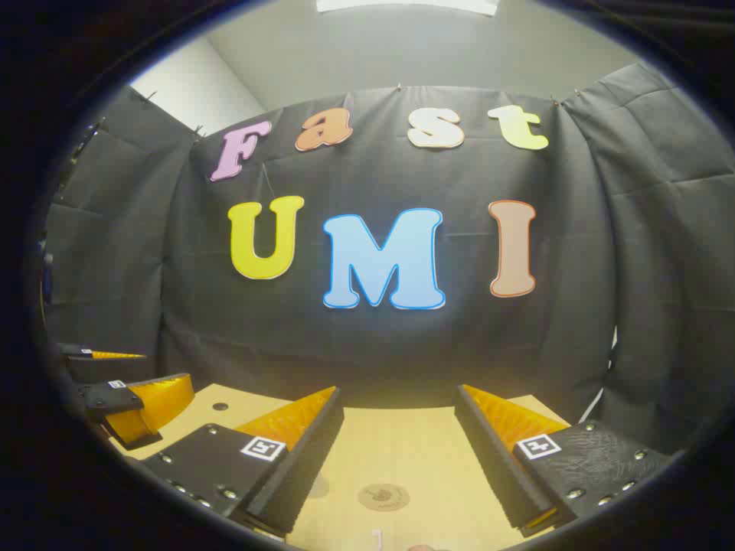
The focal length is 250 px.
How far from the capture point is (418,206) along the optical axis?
69.2cm

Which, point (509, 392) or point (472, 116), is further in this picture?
point (472, 116)

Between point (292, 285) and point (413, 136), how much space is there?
0.69m

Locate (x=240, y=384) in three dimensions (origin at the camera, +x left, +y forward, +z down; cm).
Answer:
(51.2, 77.3, 46.4)

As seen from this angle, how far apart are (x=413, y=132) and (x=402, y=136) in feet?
0.15

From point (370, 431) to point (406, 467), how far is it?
16.6cm

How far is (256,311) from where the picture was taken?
767mm

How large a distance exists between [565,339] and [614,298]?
255 mm

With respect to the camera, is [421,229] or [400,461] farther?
[421,229]

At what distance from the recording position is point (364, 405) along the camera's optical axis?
0.68 metres

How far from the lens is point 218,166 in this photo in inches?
32.02

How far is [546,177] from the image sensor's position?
0.61 metres

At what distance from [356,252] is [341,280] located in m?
0.10

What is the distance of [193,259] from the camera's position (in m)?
0.77

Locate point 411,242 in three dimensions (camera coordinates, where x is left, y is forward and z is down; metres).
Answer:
(-0.122, 0.677, -0.104)

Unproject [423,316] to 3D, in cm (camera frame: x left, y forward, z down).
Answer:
(-15.5, 65.9, 12.9)

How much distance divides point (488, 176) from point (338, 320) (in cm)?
69.2

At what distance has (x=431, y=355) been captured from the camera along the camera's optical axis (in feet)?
2.13

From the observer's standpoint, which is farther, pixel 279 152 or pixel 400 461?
pixel 279 152

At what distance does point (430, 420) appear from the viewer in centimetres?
52.6

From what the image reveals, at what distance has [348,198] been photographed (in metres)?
0.74
